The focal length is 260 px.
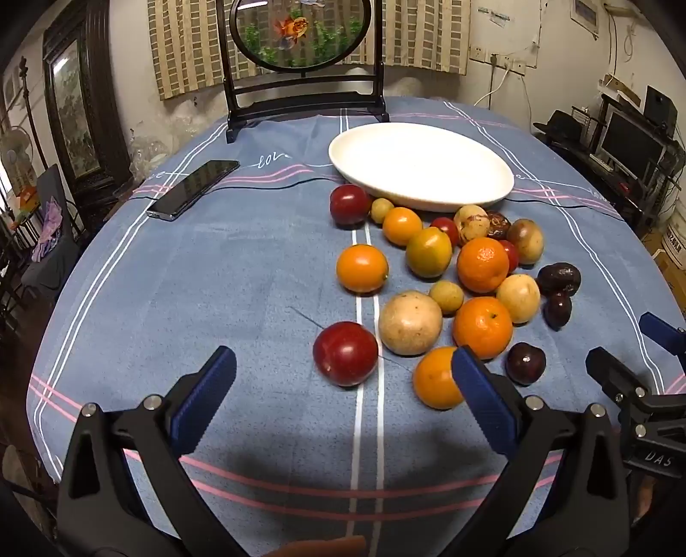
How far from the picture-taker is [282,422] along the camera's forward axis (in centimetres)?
13.8

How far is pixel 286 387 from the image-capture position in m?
0.155

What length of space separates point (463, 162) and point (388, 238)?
0.229 m

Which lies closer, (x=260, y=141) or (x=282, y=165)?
(x=282, y=165)

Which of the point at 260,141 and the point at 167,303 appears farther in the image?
the point at 260,141

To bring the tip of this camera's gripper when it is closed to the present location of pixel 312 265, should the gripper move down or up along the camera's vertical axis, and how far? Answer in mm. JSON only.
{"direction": "up", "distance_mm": 40}

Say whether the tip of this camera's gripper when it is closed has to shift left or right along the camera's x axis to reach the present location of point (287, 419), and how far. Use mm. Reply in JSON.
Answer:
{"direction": "left", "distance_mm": 33}

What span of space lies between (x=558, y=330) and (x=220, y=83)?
141.0cm

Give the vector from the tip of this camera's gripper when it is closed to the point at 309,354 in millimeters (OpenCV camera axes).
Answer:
(-22, 21, 40)

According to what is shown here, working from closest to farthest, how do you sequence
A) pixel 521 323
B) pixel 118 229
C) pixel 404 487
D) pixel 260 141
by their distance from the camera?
pixel 404 487
pixel 521 323
pixel 118 229
pixel 260 141

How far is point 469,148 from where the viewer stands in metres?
0.358

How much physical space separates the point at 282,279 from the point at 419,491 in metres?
0.185

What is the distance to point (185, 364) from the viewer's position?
0.163 m

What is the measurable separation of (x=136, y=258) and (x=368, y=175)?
308mm

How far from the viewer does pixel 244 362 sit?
0.544ft

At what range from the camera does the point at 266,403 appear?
146 mm

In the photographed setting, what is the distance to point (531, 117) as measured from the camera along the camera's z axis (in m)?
0.970

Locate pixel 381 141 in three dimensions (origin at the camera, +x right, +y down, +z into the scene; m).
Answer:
(0.062, -0.210, 0.385)

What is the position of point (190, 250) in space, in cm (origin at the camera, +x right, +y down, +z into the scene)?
(-16.2, -2.3, 24.7)

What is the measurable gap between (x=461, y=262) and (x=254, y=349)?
169mm

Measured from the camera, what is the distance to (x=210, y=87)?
925 mm

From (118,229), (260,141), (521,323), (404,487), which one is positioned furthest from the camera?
(260,141)

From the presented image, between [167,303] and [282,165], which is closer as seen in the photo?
[167,303]

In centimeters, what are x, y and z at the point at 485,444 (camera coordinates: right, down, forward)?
(8.7, 10.5, 11.8)

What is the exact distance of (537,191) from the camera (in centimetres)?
30.8

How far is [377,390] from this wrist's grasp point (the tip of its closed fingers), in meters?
0.051

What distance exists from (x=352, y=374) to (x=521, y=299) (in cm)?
13.5
